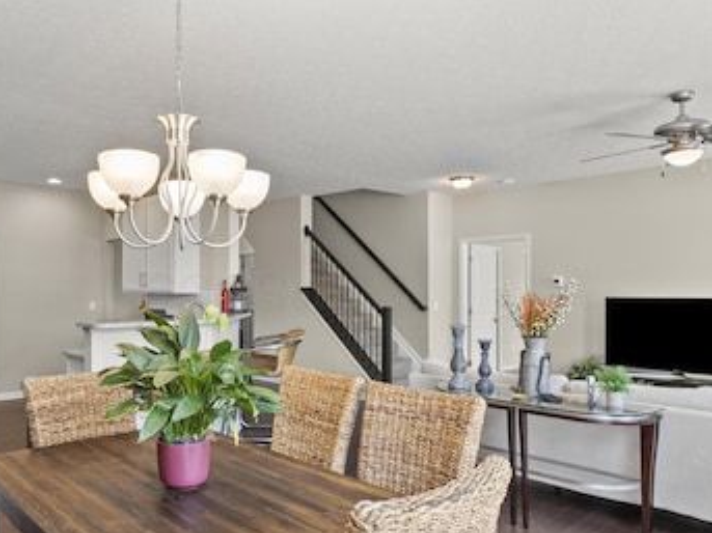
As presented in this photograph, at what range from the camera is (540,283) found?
23.5 ft

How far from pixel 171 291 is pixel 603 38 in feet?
14.4

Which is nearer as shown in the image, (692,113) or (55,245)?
(692,113)

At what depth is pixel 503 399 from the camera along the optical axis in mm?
3651

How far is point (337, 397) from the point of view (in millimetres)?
2317

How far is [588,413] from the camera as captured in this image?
3.32 meters

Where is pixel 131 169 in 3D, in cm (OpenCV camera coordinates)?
(-78, -34, 200)

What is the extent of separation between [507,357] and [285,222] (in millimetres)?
3289

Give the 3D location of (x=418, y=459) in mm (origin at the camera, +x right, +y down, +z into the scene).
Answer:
(203, 672, 2099)

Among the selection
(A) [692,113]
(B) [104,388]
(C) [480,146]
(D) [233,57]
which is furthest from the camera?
(C) [480,146]

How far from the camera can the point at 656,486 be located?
3.49m

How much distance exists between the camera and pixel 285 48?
3.05m

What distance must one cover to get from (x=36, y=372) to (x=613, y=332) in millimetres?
6394

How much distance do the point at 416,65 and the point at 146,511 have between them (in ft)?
8.82

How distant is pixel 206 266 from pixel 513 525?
4152 mm

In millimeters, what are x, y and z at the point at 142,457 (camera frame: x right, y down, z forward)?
(-739, 657, 1948)

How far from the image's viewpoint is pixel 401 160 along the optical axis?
5.63m

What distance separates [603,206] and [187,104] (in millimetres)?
4732

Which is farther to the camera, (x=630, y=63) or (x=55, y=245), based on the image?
(x=55, y=245)

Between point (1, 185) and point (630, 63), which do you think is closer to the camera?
point (630, 63)

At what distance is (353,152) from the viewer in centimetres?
523

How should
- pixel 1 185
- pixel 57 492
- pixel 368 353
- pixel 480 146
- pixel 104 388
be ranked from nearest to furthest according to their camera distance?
1. pixel 57 492
2. pixel 104 388
3. pixel 480 146
4. pixel 1 185
5. pixel 368 353

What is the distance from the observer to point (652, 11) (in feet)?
9.44
